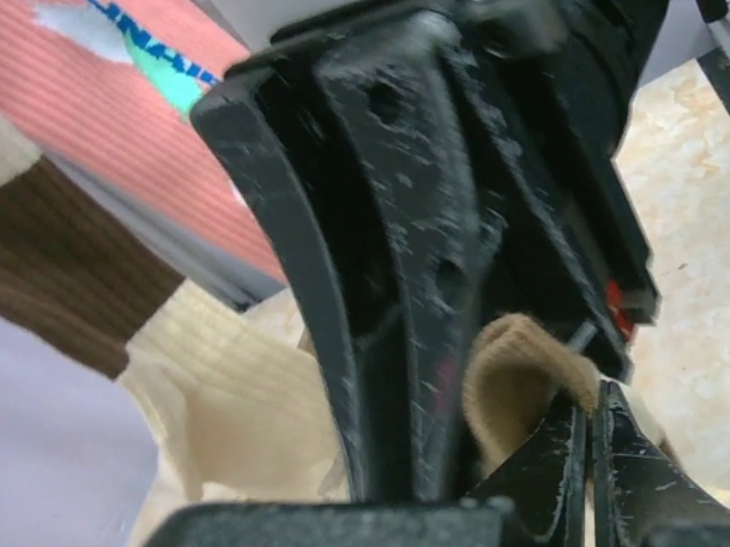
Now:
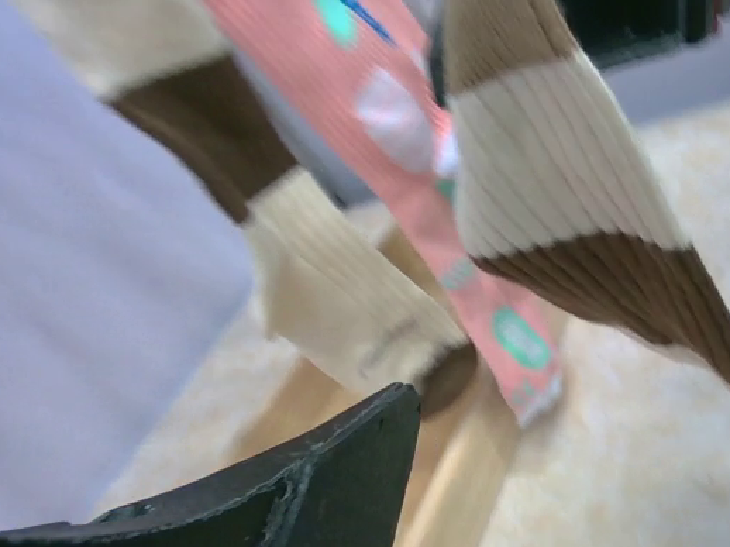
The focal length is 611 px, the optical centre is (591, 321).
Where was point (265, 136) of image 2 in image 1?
[130, 255]
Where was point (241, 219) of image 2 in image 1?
[119, 369]
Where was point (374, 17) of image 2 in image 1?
hidden
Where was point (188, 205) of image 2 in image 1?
hidden
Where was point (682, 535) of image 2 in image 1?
out of view
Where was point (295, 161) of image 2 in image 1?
[180, 276]
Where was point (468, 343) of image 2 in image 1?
hidden
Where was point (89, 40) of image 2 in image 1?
out of view
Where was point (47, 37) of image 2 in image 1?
out of view
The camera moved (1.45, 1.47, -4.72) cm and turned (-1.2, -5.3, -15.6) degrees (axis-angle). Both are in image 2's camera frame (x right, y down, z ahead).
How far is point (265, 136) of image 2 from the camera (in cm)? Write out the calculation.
Match in image 1: (130, 255)
Lens distortion: too large to triangulate
Estimated depth ≈ 29.4 cm
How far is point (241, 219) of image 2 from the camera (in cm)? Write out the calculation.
Match in image 1: (119, 369)
Lens distortion: too large to triangulate
Estimated depth ≈ 27.0 cm
